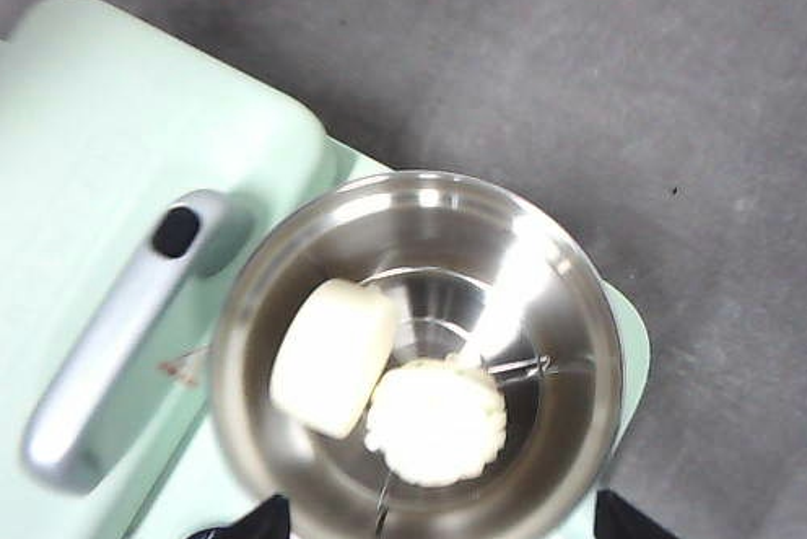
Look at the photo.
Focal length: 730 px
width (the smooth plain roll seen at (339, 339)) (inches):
1.6
